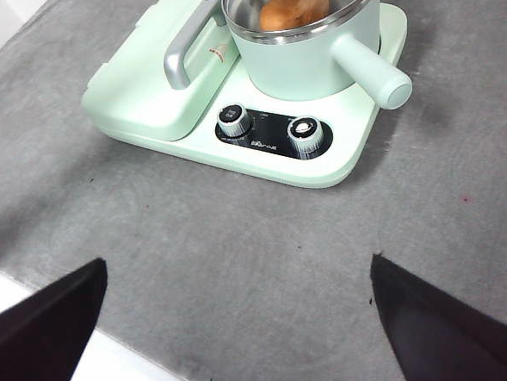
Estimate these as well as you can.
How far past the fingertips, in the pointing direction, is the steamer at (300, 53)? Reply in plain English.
Something like 280 millimetres.
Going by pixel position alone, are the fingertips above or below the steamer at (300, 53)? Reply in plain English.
In the photo, the fingertips are below the steamer at (300, 53).
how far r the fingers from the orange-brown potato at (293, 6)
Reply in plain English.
roughly 333 millimetres
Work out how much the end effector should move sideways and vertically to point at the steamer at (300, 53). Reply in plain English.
Needs 58 millimetres to the right and 48 millimetres up to point at the steamer at (300, 53).
